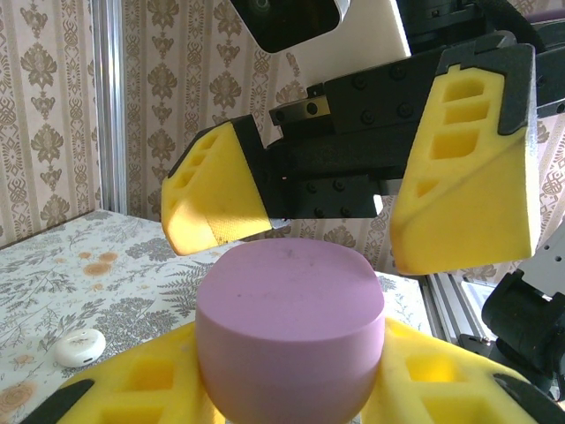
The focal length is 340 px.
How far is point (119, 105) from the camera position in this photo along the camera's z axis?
0.744 m

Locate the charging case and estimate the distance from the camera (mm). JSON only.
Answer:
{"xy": [79, 348], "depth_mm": 373}

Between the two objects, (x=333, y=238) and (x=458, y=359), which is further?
(x=333, y=238)

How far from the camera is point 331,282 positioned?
0.234 feet

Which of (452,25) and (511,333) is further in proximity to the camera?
(511,333)

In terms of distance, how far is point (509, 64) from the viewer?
9.3 cm

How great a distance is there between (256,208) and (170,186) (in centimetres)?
4.3

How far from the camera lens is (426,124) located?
92 mm

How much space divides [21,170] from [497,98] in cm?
72.6

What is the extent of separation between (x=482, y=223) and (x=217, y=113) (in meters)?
0.695

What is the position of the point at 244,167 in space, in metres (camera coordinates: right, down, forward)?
(-0.019, -0.022, 0.165)

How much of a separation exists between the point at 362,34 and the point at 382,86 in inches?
1.02

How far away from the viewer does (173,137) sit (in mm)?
750

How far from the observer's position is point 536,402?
0.177ft

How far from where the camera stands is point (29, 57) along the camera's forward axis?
0.570 meters

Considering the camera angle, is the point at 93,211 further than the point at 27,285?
Yes

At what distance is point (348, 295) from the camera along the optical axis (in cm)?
6.7

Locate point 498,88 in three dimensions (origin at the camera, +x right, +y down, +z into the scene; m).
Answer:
(0.055, -0.032, 0.088)
